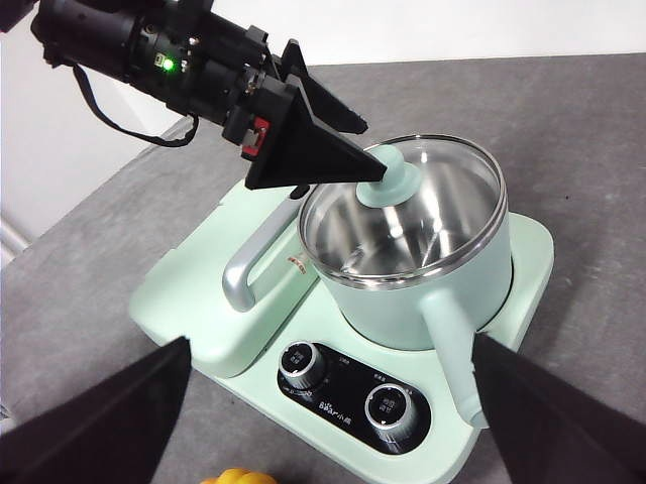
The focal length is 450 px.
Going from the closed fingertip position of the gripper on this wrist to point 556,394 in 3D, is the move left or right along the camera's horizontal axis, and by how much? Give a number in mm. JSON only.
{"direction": "right", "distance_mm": 42}

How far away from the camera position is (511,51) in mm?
705

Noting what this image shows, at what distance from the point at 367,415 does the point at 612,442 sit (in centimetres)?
25.6

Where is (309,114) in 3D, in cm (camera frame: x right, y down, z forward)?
(-1.3, -7.6, 27.2)

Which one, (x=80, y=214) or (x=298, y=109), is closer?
(x=298, y=109)

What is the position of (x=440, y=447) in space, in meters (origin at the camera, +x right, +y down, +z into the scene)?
(0.072, 0.136, 0.300)

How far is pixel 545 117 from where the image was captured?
0.578m

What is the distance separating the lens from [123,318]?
587mm

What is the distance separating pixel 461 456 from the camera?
29.6cm

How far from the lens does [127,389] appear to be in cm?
9.1

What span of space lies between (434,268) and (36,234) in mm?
1430

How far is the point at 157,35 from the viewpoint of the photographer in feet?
0.822

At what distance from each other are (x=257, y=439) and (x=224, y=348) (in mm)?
95

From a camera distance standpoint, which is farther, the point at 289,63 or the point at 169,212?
the point at 169,212

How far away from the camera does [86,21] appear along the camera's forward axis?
0.796ft

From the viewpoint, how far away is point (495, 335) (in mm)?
341

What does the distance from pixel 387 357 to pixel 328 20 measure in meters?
0.710

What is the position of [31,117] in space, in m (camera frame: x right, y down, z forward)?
(-0.837, -0.346, 1.277)

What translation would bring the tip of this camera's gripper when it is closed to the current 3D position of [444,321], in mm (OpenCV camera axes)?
(73, 23, 172)

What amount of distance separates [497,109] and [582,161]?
0.160 m

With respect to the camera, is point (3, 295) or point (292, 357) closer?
point (292, 357)

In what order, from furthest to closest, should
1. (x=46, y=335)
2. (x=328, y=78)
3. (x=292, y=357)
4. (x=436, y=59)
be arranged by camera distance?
(x=328, y=78) > (x=436, y=59) > (x=46, y=335) > (x=292, y=357)

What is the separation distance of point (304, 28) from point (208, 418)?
753 millimetres

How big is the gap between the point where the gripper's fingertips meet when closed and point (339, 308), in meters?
0.266

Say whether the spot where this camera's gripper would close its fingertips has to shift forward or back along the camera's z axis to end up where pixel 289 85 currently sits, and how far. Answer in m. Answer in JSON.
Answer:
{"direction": "forward", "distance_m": 0.147}

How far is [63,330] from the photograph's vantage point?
0.612 meters

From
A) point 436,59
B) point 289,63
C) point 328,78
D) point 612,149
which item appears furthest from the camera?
point 328,78
